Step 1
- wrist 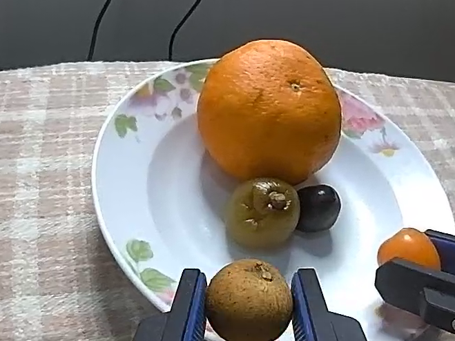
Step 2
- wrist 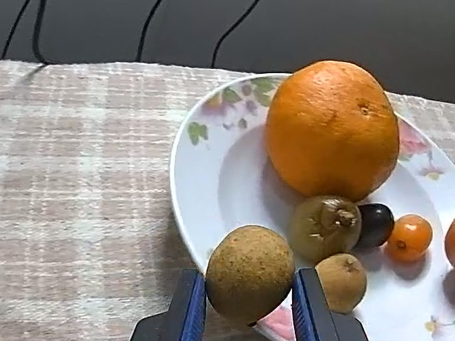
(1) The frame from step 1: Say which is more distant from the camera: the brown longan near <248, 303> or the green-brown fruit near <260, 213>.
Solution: Given the brown longan near <248, 303> and the green-brown fruit near <260, 213>, the farther one from the lens is the green-brown fruit.
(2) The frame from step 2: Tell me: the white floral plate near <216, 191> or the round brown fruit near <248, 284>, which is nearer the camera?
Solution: Between the white floral plate near <216, 191> and the round brown fruit near <248, 284>, the one more in the foreground is the round brown fruit.
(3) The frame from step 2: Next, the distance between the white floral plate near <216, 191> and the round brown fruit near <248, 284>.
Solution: From the white floral plate near <216, 191> to the round brown fruit near <248, 284> it is 0.08 m.
